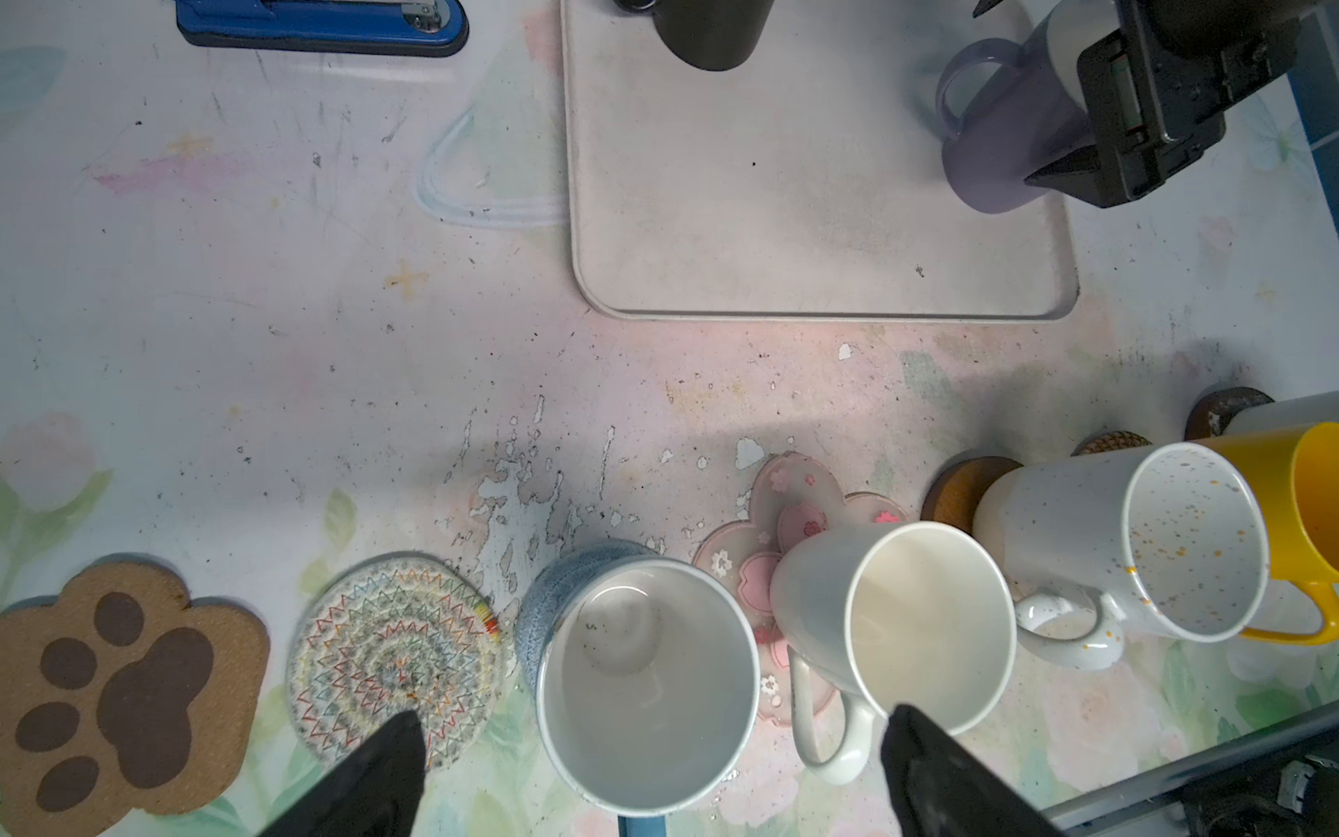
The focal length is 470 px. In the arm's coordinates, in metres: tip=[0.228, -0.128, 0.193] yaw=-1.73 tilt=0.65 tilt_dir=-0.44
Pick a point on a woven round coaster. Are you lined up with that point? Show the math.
Woven round coaster: pixel (395, 660)
Going straight down, the gripper lands at: (583, 599)
Offset right in the picture: about -0.097 m
Offset up in the picture: about -0.025 m
Picture right, in the arm's axes = (cos(yaw), sin(yaw)) = (cos(-1.73), sin(-1.73)) = (-0.159, -0.987)
Picture up, in the arm's axes = (-sin(yaw), cos(yaw)) = (0.987, -0.159)
Move = offset right * picture right + offset up * picture up = -0.097 * (-0.159, -0.987) + (-0.025) * (0.987, -0.159) = (-0.009, 0.100) m
Target = tip + move = (0.228, -0.128) + (-0.009, 0.100) = (0.219, -0.028) m
Distance to move = sqrt((-0.009)^2 + 0.100^2) = 0.100 m
Lined up (within 0.02 m)? 0.100 >= 0.02, so no
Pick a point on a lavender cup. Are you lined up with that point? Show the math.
Lavender cup: pixel (1006, 145)
Going straight down, the gripper lands at: (583, 599)
Offset right in the picture: about 0.269 m
Offset up in the picture: about 0.271 m
Picture right, in the arm's axes = (cos(yaw), sin(yaw)) = (cos(-1.73), sin(-1.73)) = (-0.159, -0.987)
Picture up, in the arm's axes = (-sin(yaw), cos(yaw)) = (0.987, -0.159)
Move = offset right * picture right + offset up * picture up = 0.269 * (-0.159, -0.987) + 0.271 * (0.987, -0.159) = (0.225, -0.309) m
Target = tip + move = (0.228, -0.128) + (0.225, -0.309) = (0.453, -0.437) m
Distance to move = sqrt(0.225^2 + (-0.309)^2) = 0.382 m
Lined up (within 0.02 m)? 0.382 >= 0.02, so no
